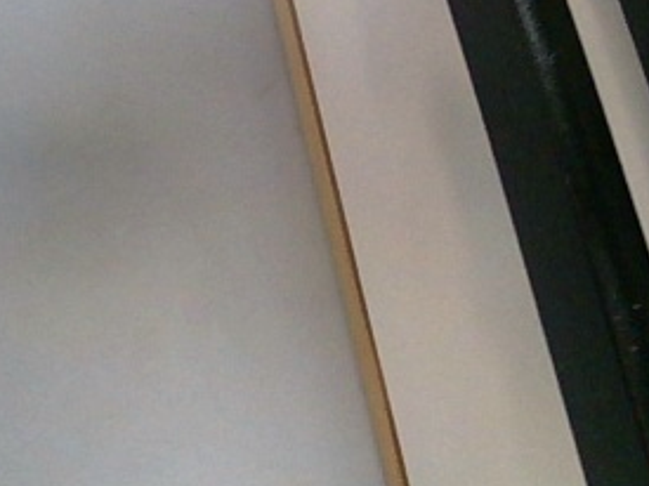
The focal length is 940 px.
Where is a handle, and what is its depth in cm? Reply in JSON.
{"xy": [536, 152], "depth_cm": 9.5}
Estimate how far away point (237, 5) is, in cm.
27.5
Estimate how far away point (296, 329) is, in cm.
25.0
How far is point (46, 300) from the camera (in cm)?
23.7
